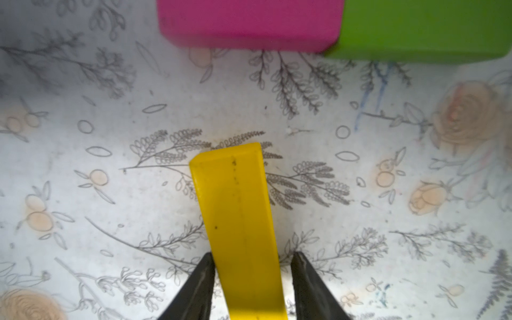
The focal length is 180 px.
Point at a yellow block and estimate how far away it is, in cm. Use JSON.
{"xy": [240, 252], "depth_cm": 8.3}
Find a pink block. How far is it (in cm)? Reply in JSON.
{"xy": [269, 24], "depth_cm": 5.8}
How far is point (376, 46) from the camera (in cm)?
6.1
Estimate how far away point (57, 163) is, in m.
0.09
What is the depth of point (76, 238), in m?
0.10
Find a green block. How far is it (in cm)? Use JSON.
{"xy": [441, 31], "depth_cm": 6.0}
